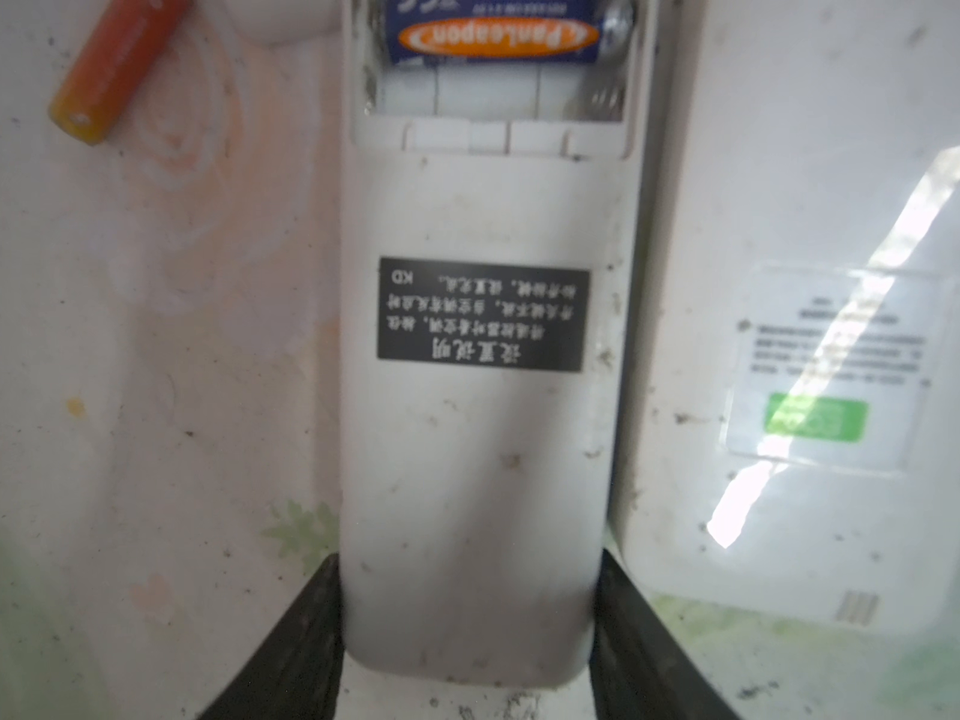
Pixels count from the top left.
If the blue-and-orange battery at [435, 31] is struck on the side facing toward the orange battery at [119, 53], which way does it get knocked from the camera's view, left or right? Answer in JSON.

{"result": "right"}

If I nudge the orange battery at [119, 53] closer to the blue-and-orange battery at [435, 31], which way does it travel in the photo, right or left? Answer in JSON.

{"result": "right"}

